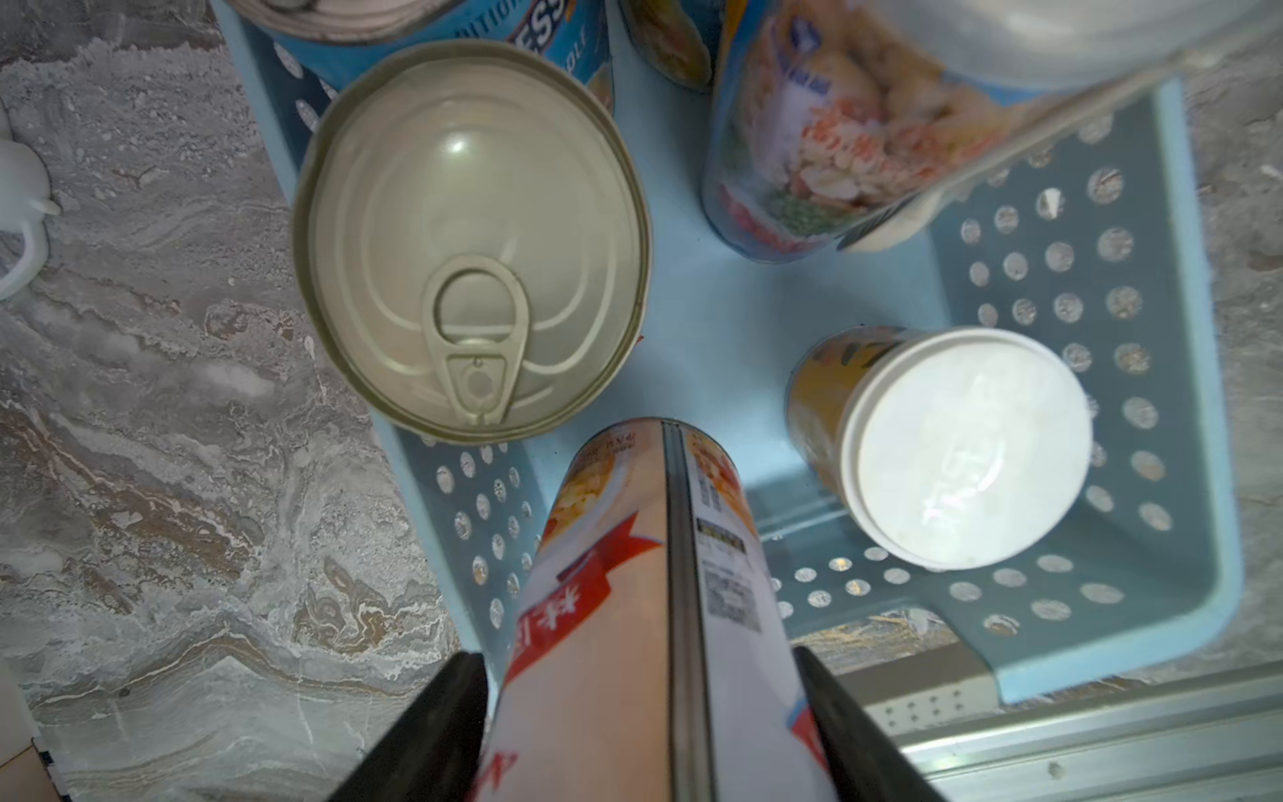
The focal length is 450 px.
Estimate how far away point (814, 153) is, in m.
0.091
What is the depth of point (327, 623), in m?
0.216
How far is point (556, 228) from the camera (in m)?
0.088
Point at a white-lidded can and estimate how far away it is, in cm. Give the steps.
Location: (942, 427)
Opposite edges: (938, 569), (940, 332)
Size in the image = sqrt((940 - 938)^2 + (569 - 332)^2) = 237 px
Actual size ≈ 6.2 cm
Distance = focal length * actual size / size in the image = 450 * 6.2 / 237 = 11.8 cm
